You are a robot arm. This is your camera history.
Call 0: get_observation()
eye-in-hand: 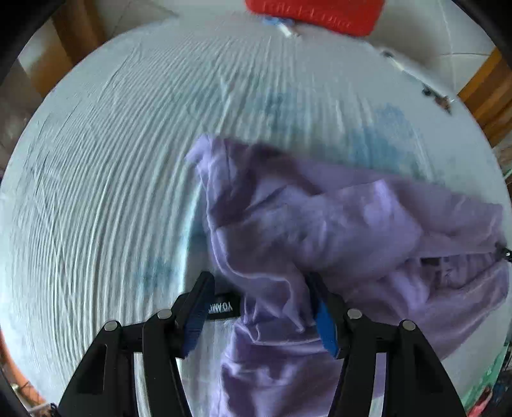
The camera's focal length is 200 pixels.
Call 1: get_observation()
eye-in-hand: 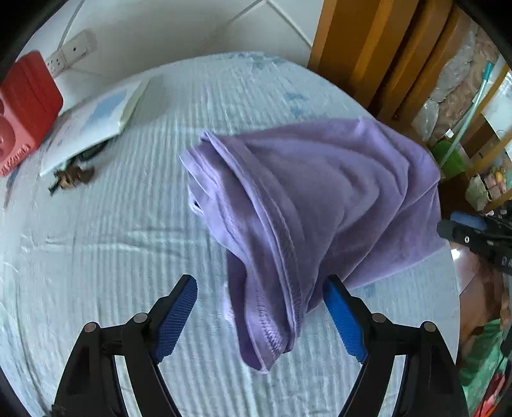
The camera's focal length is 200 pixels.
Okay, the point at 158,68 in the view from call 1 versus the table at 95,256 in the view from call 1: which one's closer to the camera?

Weighing the point at 158,68 in the view from call 1 against the table at 95,256 in the view from call 1 for camera distance, the nearer is the table at 95,256 in the view from call 1.

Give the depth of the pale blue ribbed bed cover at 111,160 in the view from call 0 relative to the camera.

Looking through the camera, the pale blue ribbed bed cover at 111,160 in the view from call 0 is about 0.161 m away.

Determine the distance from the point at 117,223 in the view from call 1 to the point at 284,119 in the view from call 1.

As the crow flies, the point at 117,223 in the view from call 1 to the point at 284,119 in the view from call 1 is 0.226 m.

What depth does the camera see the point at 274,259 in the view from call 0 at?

The estimated depth of the point at 274,259 in the view from call 0 from the camera is 0.115 m.

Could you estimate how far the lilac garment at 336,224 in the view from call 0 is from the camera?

Along the camera's viewing axis, the lilac garment at 336,224 in the view from call 0 is 0.122 m out.

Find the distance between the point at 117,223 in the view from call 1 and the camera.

Along the camera's viewing axis, the point at 117,223 in the view from call 1 is 0.160 m out.

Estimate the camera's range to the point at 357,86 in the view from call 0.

Relative to the camera, the point at 357,86 in the view from call 0 sits at a depth of 0.223 m.

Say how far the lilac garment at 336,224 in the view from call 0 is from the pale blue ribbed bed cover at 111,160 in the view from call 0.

From the lilac garment at 336,224 in the view from call 0 to the pale blue ribbed bed cover at 111,160 in the view from call 0 it is 0.224 m.

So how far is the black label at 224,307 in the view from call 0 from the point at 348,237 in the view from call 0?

In the real scene, the black label at 224,307 in the view from call 0 and the point at 348,237 in the view from call 0 are separated by 0.092 m, point to point.

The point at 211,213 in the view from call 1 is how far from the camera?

The depth at the point at 211,213 in the view from call 1 is 0.150 m.

